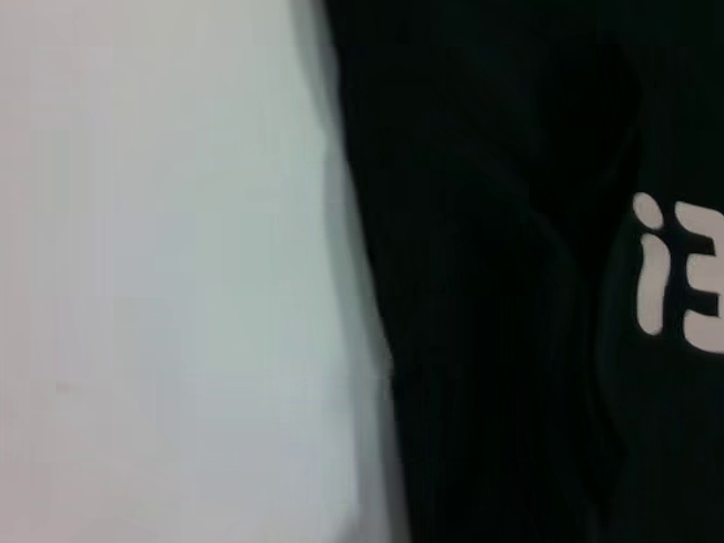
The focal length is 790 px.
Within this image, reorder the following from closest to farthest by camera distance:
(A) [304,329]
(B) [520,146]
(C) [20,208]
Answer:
(C) [20,208], (A) [304,329], (B) [520,146]

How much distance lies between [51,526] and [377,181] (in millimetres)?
115

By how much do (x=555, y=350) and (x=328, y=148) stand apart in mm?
81

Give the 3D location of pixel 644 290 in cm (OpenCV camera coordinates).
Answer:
(9.4, 0.6, 26.8)

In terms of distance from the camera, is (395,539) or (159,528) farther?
(395,539)

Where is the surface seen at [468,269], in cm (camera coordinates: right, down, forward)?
(2.9, -0.1, 21.2)

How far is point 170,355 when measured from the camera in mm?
177

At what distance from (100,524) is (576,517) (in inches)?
4.70

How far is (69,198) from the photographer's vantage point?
0.565ft

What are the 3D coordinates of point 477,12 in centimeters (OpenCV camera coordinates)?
(3.6, -8.0, 24.7)

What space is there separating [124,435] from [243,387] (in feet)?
0.096

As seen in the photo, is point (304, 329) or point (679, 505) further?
point (679, 505)

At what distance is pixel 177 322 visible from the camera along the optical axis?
179mm

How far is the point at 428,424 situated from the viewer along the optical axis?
0.203 metres

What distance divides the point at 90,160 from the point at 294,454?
3.23 inches

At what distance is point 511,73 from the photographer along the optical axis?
0.248m

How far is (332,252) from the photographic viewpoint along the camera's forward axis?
205 millimetres

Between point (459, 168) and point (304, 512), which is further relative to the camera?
point (459, 168)

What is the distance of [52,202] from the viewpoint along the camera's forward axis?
0.170 metres

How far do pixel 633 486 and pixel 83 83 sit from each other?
0.631 ft

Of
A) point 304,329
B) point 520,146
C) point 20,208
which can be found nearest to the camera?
point 20,208

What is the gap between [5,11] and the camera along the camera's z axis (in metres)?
0.173

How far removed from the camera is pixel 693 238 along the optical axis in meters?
0.289
